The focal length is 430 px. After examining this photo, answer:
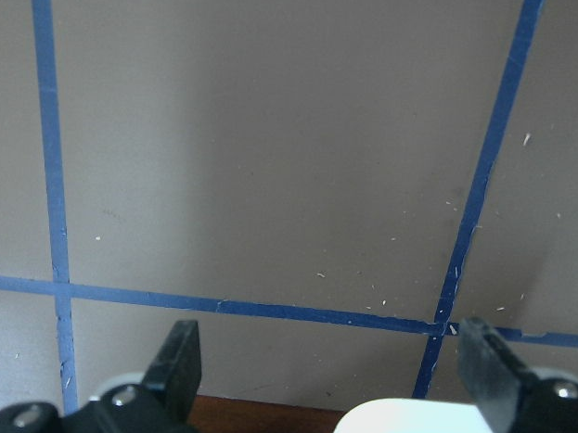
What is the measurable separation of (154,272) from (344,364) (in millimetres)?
137

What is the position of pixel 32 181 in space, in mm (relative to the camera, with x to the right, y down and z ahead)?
(-145, -20, 249)

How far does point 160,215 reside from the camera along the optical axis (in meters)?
0.25

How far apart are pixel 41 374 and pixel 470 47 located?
1.091ft

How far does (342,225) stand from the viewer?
0.25m

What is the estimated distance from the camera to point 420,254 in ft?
0.85

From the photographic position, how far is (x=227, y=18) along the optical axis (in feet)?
0.71

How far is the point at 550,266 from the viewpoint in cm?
25.9

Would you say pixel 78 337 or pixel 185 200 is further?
pixel 78 337

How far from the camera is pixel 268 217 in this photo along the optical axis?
0.829ft

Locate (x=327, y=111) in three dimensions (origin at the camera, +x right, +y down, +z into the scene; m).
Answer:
(0.020, -0.056, 0.231)

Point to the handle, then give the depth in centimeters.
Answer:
(412, 424), 13.3 centimeters

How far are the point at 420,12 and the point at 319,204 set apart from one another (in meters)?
0.11

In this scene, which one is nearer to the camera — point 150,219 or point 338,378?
point 150,219

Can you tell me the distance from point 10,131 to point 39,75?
0.119 feet

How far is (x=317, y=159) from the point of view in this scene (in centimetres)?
24.0

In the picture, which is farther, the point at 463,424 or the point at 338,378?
the point at 338,378

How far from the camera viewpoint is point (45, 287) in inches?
10.72
